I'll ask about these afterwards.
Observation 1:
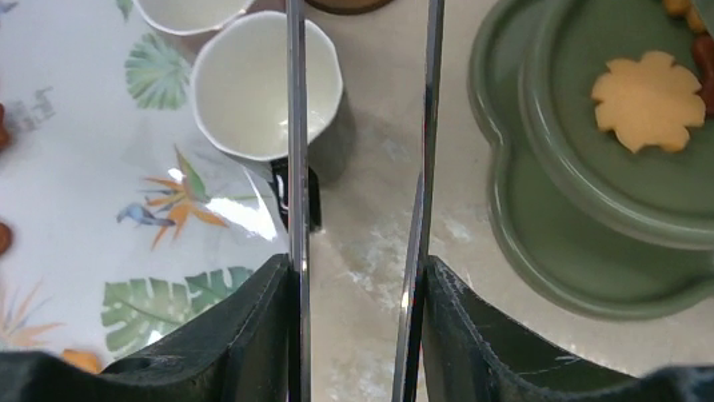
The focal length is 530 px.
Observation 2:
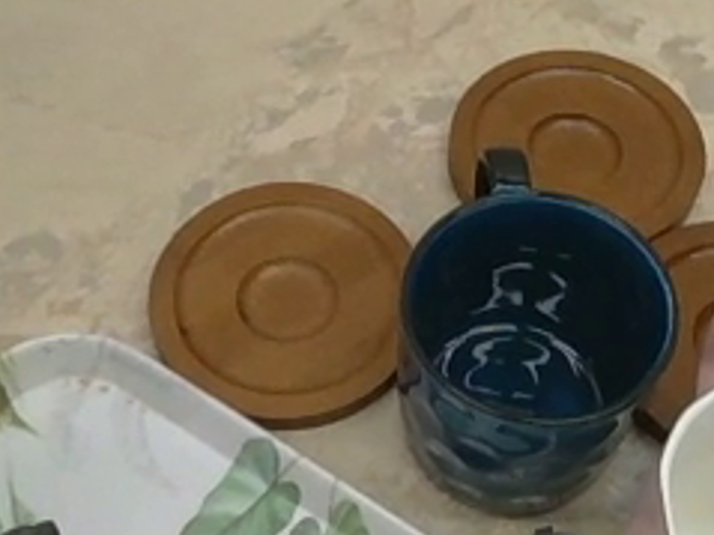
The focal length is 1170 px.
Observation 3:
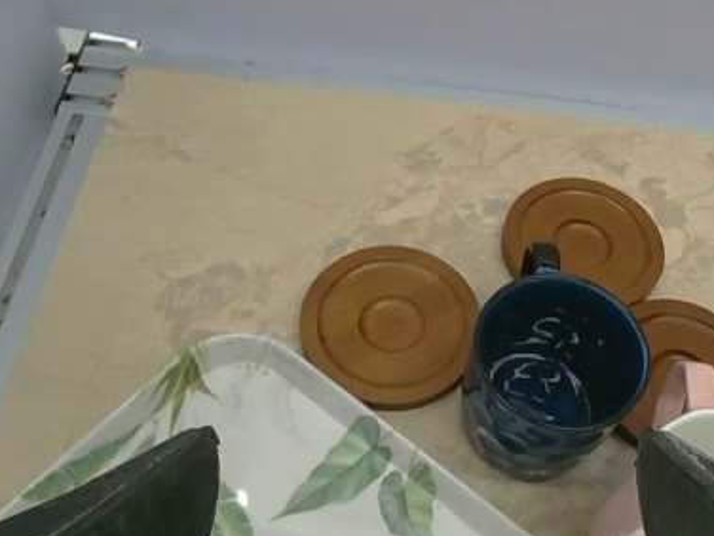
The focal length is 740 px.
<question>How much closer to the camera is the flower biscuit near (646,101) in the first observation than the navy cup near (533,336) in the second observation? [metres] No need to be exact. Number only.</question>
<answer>0.21</answer>
